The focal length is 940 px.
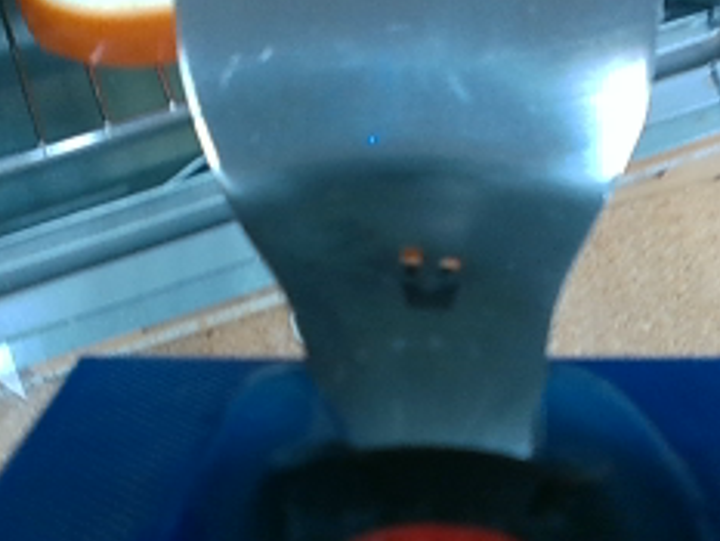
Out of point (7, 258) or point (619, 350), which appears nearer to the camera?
point (7, 258)

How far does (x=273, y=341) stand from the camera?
0.370 m

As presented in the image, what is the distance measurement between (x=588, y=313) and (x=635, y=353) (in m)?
0.023

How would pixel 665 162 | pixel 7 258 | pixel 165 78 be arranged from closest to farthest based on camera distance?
pixel 165 78
pixel 7 258
pixel 665 162

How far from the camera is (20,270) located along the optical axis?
0.950 feet

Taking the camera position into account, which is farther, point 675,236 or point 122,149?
point 675,236

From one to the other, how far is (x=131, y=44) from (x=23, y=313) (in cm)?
9.9

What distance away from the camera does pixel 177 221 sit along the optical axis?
29.8 centimetres

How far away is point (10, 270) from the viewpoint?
28.8 cm

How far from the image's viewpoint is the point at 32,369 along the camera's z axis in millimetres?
300

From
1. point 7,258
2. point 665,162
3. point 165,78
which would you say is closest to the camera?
point 165,78

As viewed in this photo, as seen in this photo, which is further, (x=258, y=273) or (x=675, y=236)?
(x=675, y=236)

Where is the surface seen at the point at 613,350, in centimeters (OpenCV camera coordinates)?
(9.8, 3.1, 37.3)

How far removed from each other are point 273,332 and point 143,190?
9.5cm

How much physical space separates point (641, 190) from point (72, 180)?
0.731ft

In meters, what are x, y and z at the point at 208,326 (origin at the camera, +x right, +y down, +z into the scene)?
(-0.059, 0.022, 0.367)

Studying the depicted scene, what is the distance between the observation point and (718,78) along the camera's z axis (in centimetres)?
33.4

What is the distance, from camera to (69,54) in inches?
10.05

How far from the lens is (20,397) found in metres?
0.312

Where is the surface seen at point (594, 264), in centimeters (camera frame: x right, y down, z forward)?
(9.5, -0.2, 38.6)

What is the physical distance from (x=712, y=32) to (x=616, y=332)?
0.386 feet

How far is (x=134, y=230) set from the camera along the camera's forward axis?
0.294 m

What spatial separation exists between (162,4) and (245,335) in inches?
6.26
